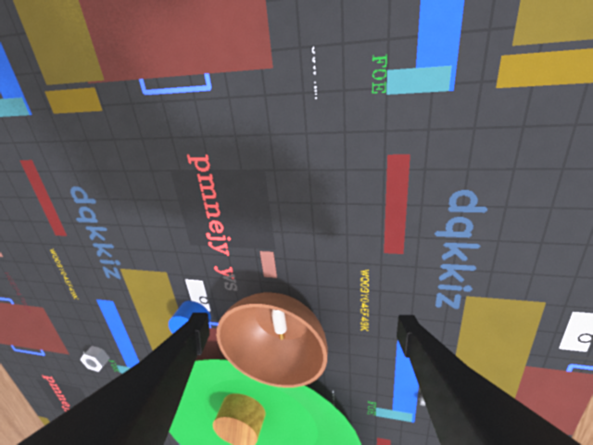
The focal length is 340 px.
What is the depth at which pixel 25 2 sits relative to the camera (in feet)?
0.766

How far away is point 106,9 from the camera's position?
0.732 feet

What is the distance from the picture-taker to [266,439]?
0.418 meters

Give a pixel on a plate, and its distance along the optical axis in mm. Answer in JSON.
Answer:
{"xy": [280, 406], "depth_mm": 379}

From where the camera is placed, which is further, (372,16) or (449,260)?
(449,260)

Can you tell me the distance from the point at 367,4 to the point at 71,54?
20.7 centimetres

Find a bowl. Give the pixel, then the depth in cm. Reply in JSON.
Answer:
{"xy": [266, 348], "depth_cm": 32.5}

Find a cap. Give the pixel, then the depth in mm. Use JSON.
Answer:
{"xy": [185, 313], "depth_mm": 320}

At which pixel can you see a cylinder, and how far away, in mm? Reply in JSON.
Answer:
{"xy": [239, 420], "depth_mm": 359}

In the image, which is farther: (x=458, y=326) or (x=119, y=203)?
(x=119, y=203)

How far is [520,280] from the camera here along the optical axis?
0.245 m

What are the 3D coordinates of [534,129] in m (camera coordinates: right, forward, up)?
(0.138, 0.198, 0.054)

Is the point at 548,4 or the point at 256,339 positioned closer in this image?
the point at 548,4

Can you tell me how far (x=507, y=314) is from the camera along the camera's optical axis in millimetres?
260

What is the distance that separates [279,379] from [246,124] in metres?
0.223

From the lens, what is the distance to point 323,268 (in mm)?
280

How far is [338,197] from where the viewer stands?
24.7 centimetres

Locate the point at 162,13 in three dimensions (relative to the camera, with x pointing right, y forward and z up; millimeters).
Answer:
(-85, 216, 132)

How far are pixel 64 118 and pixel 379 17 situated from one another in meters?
0.246

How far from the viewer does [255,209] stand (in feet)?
0.882

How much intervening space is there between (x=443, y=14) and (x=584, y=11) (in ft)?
0.216

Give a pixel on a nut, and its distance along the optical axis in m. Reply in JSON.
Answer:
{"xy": [94, 358], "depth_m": 0.404}

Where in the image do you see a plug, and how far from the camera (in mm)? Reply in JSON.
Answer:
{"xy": [279, 323], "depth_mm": 301}
